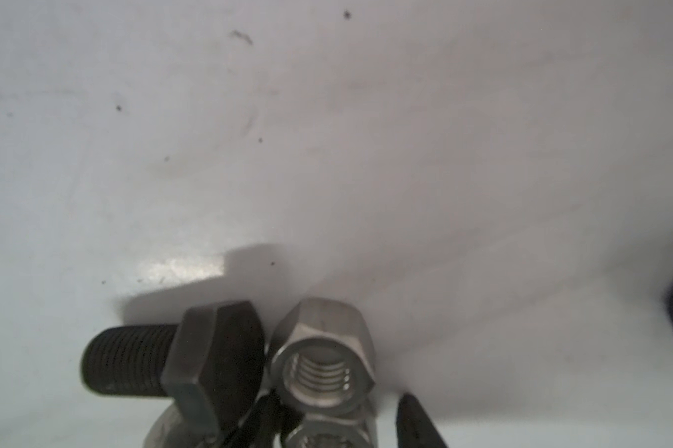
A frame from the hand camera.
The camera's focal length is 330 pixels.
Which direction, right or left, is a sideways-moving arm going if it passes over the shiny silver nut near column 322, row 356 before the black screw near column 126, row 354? left
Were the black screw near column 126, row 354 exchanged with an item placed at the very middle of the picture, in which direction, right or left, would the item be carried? left
